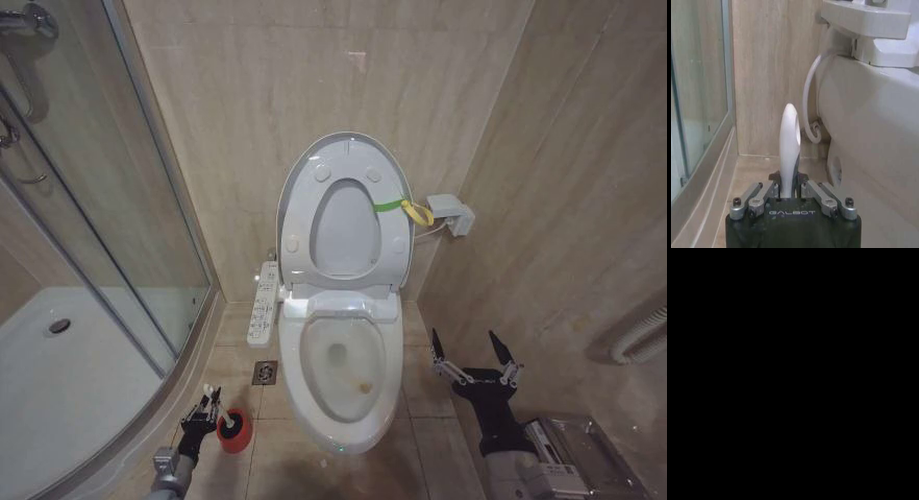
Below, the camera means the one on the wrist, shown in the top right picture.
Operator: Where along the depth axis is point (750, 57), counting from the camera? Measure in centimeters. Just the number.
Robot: 64.5
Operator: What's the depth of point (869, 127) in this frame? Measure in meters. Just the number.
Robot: 0.375
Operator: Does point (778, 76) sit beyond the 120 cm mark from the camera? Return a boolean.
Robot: False
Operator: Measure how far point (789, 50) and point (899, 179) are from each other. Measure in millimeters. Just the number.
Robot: 494
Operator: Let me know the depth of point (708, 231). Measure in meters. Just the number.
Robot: 0.455
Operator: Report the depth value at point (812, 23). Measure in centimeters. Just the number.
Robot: 65.1
